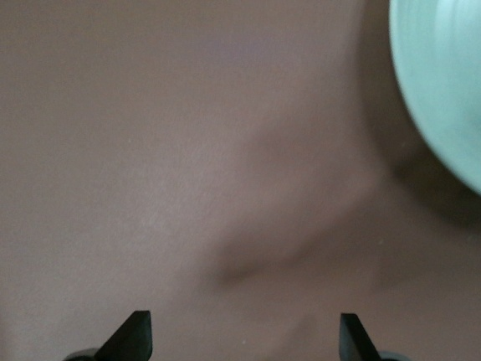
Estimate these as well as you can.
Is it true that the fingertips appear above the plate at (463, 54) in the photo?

No.

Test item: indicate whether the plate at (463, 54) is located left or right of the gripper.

It's right for the plate at (463, 54).

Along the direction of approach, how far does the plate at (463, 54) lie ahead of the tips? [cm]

Something like 1.2 centimeters.

